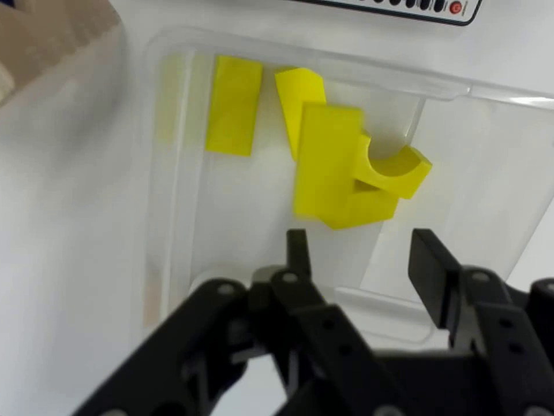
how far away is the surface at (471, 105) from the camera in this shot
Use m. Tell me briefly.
The z-distance from the camera to the surface at (471, 105) is 0.289 m.
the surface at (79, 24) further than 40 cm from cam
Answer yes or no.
no
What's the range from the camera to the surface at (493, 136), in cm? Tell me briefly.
The surface at (493, 136) is at a depth of 30.0 cm.
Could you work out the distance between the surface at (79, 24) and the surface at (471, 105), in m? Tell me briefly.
The distance from the surface at (79, 24) to the surface at (471, 105) is 0.242 m.
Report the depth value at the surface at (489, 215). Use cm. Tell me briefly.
The camera sees the surface at (489, 215) at a depth of 33.1 cm.
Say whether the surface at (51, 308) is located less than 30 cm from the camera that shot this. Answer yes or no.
no
